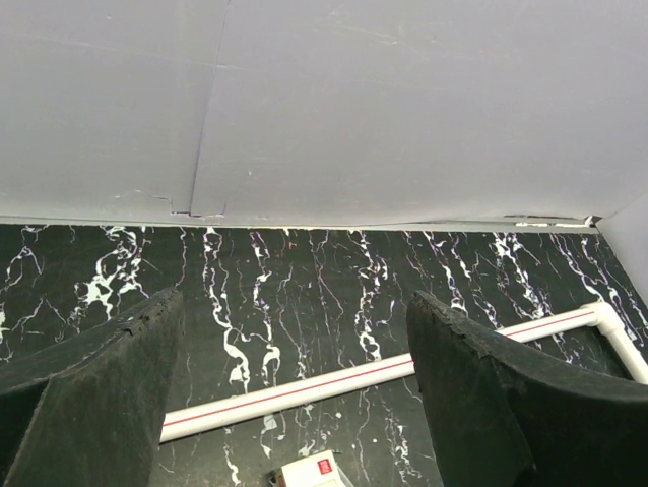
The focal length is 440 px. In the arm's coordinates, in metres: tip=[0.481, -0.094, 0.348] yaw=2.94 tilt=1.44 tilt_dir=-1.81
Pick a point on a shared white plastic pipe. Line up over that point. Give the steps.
Shared white plastic pipe: at (208, 416)
Spot straight below the gripper: (195, 443)
Error right in the picture ≈ 0.008 m
Error up in the picture ≈ 0.023 m
Picture right, in the arm's axes = (cos(yaw), sin(yaw)) = (cos(2.94), sin(2.94)) = (-0.980, 0.200)
Picture up, in the arm's axes = (-sin(yaw), cos(yaw)) = (-0.200, -0.980)
Move = error right × picture right + error up × picture up = 0.008 × (-0.980, 0.200) + 0.023 × (-0.200, -0.980) = (-0.012, -0.021) m
Goal = tip + move = (0.481, -0.094) + (-0.012, -0.021) = (0.469, -0.115) m
Distance to move = √((-0.012)² + (-0.021)²) = 0.024 m
Lined up before the move (within 0.02 m)? 0.024 ≥ 0.02, so no
